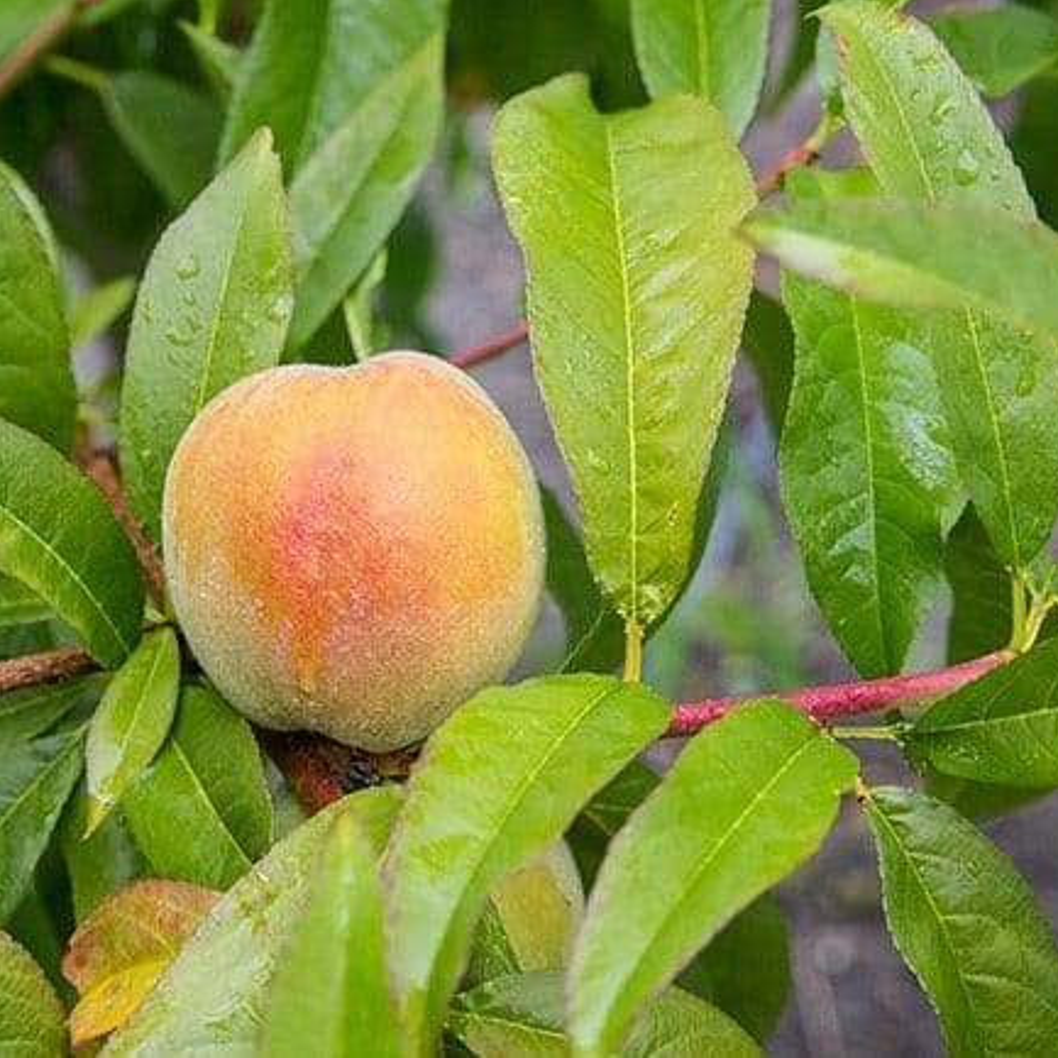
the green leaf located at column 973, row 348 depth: 52.3 centimeters
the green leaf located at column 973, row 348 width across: 2.6 centimeters
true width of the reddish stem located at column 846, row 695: 0.6 centimeters
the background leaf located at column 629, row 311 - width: 3.6 centimeters
